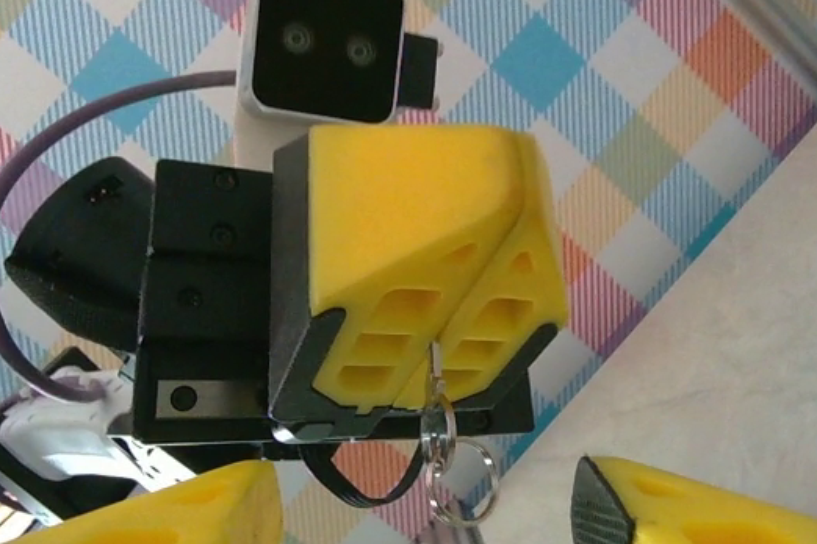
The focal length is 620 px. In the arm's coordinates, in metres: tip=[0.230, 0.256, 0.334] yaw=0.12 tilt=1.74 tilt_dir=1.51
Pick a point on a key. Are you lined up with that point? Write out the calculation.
Key: at (435, 379)
Going straight down, the gripper lands: below the image
Error right in the image ≈ 0.006 m
Error up in the image ≈ 0.031 m
Image right, in the arm's axes = (cos(yaw), sin(yaw)) = (cos(0.12), sin(0.12)) = (0.993, 0.120)
Image up, in the arm's axes = (-sin(yaw), cos(yaw)) = (-0.120, 0.993)
Move = error right × image right + error up × image up = 0.006 × (0.993, 0.120) + 0.031 × (-0.120, 0.993) = (0.002, 0.032) m
New position = tip + move = (0.230, 0.256) + (0.002, 0.032) = (0.232, 0.288) m
Distance to move = √(0.002² + 0.032²) = 0.032 m
Lined up (within 0.02 m)? 0.032 ≥ 0.02, so no
